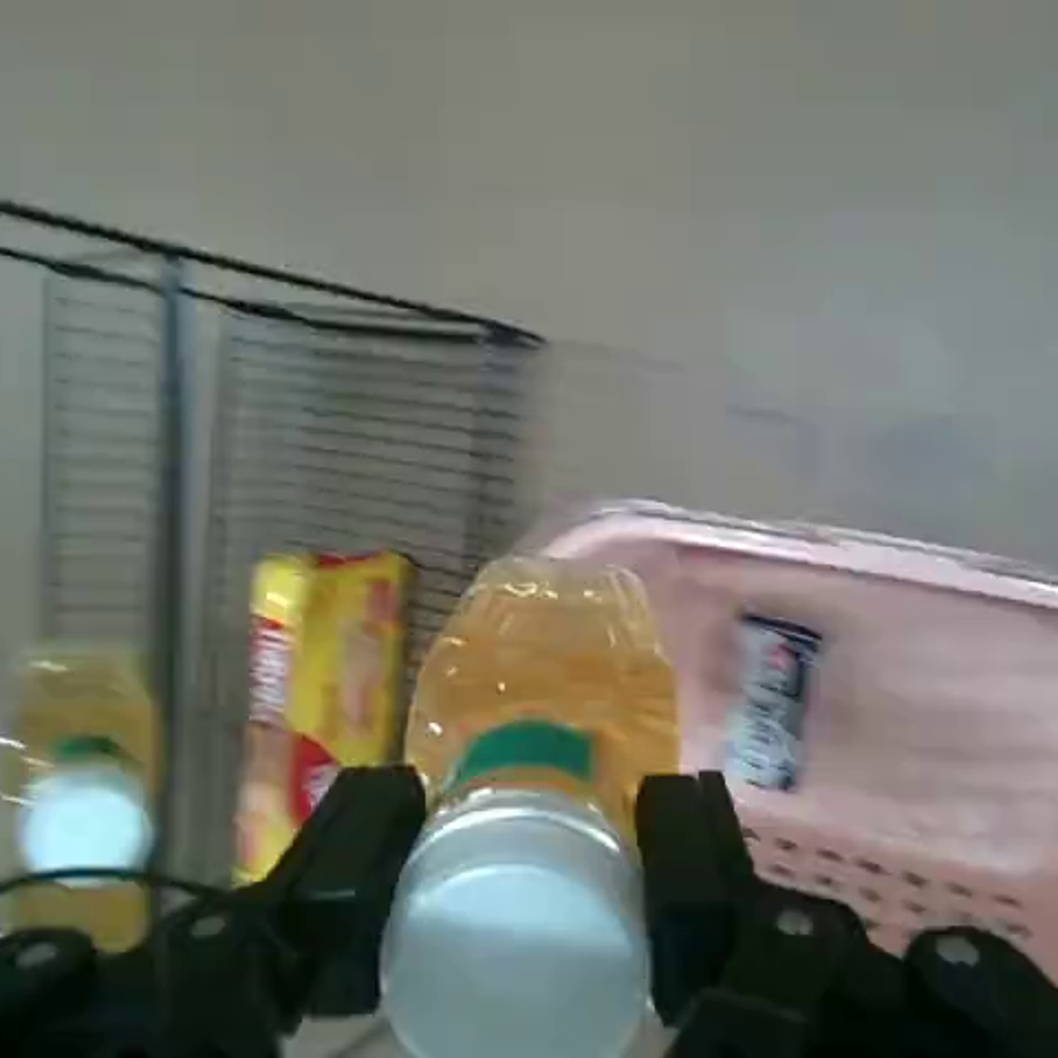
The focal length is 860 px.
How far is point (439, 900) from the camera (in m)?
0.109
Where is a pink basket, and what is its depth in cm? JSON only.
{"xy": [1048, 765], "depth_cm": 43.0}
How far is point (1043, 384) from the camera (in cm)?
42.1
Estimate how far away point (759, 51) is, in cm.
45.1
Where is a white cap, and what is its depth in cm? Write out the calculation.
Position in the image: (512, 957)
Edges: (389, 924), (642, 924)
Span in the image = 642 − 389 = 253 px
Actual span ≈ 3.3 cm
Depth = focal length × actual span ÷ span in the image = 860 × 3.3 ÷ 253 = 11.2 cm
